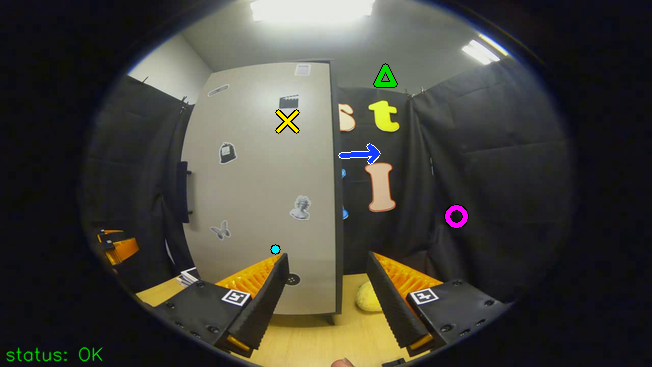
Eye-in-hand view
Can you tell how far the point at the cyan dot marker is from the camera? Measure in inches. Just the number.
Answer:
10.4
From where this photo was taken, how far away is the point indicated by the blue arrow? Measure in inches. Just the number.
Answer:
32.6
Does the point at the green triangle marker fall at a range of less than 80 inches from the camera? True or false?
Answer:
True
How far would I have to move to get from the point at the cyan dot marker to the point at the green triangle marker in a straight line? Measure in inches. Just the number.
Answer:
53.2
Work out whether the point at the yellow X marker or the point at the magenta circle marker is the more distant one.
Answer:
point at the magenta circle marker
